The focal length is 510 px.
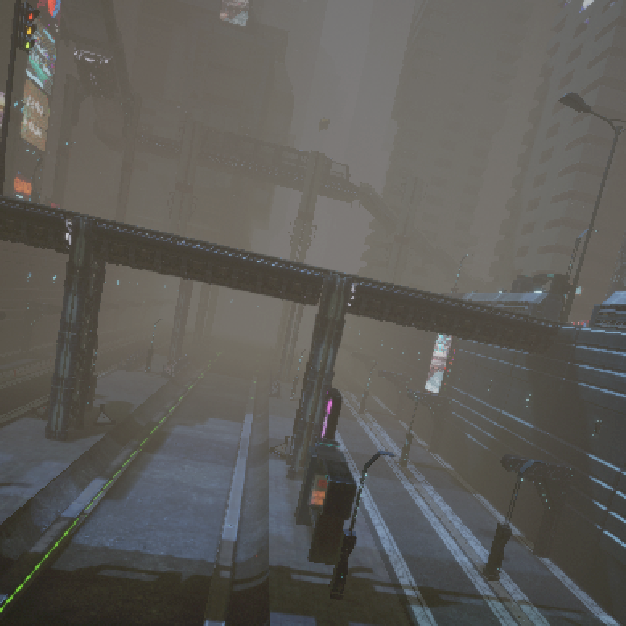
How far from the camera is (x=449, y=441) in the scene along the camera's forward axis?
4112 centimetres

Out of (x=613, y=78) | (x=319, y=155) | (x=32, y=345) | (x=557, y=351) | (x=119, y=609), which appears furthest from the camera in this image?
(x=319, y=155)

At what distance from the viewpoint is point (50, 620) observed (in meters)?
15.0

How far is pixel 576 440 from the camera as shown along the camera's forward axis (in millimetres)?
25461

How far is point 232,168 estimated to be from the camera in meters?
75.7

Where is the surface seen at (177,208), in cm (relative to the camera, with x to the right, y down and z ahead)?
(-1796, -1330, 7225)

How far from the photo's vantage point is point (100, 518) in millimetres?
22149

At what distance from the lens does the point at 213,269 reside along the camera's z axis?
28.0 metres

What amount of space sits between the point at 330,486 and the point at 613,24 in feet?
213

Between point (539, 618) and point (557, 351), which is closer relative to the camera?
point (539, 618)

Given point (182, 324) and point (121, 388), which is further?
point (182, 324)

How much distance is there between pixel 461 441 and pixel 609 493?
17.0 m

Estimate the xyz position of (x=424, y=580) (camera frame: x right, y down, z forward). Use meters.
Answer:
(4.66, 11.19, 19.96)

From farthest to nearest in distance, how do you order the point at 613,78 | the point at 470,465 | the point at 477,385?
the point at 613,78 > the point at 477,385 > the point at 470,465

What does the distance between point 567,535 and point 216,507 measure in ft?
58.6

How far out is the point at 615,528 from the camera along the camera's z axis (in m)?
20.9

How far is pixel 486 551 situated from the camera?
24172mm

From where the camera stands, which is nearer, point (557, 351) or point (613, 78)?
point (557, 351)

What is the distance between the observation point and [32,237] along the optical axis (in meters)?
27.7

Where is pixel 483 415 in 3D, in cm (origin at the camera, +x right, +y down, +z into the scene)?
(1231, 756, 3607)

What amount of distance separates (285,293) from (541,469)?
16.0 metres

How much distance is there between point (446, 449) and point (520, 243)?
38.0 metres

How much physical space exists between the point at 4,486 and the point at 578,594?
1010 inches
